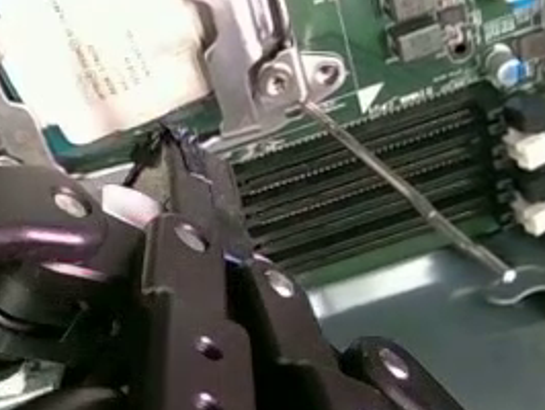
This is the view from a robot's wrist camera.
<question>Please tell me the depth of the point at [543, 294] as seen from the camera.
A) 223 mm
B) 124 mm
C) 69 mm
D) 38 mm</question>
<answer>A</answer>
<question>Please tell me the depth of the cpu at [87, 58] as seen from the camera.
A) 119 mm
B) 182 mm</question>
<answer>B</answer>
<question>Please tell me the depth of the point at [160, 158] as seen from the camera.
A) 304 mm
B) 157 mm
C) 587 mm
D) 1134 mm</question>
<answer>B</answer>
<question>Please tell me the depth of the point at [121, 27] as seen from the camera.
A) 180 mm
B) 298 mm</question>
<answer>A</answer>
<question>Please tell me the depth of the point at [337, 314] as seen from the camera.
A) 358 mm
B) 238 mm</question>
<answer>B</answer>
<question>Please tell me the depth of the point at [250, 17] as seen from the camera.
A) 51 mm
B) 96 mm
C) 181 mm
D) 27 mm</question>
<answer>C</answer>
